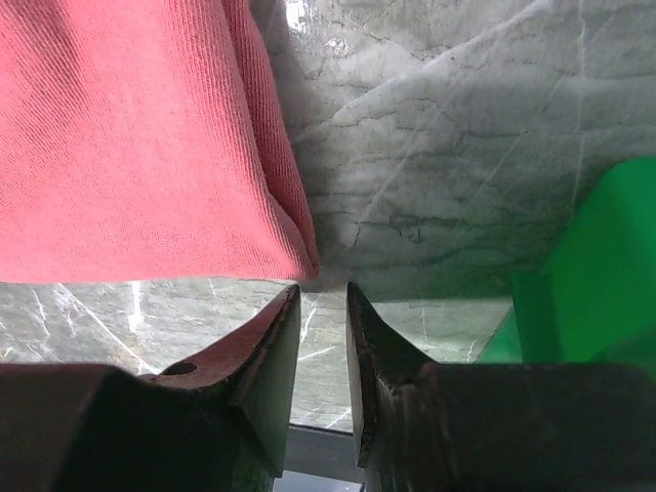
Which side of the fingers is the cloth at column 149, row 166 on, and how far over?
0.044 m left

